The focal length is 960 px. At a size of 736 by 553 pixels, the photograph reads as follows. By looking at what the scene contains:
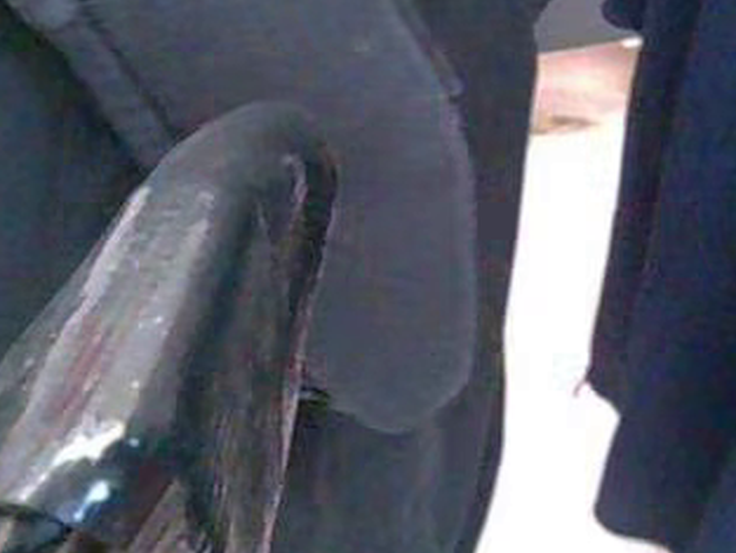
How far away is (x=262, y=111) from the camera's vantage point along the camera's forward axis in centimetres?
8.8

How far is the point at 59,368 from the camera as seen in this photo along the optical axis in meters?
0.065

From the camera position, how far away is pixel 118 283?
0.223 ft

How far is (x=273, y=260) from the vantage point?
3.02 inches

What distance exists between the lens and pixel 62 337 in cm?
6.6

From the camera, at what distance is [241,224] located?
73mm

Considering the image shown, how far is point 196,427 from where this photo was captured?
64mm
